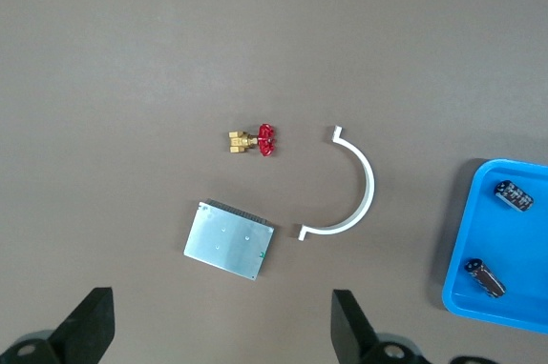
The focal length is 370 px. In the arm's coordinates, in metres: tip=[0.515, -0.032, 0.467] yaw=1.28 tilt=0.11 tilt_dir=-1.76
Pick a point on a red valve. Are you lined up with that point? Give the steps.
Red valve: pixel (266, 139)
Spot straight below the gripper: (269, 178)
Gap right in the picture ≈ 0.000 m
Gap up in the picture ≈ 0.067 m
Picture right, in the arm's axes = (cos(yaw), sin(yaw)) = (cos(1.28), sin(1.28)) = (0.287, 0.958)
Picture up, in the arm's axes = (-sin(yaw), cos(yaw)) = (-0.958, 0.287)
Move = gap right × picture right + gap up × picture up = 0.000 × (0.287, 0.958) + 0.067 × (-0.958, 0.287) = (-0.064, 0.019) m
Goal = tip + move = (0.515, -0.032) + (-0.064, 0.019) = (0.451, -0.013) m
Distance to move = √((-0.064)² + 0.019²) = 0.067 m
Lined up (within 0.02 m)? 0.067 ≥ 0.02, so no
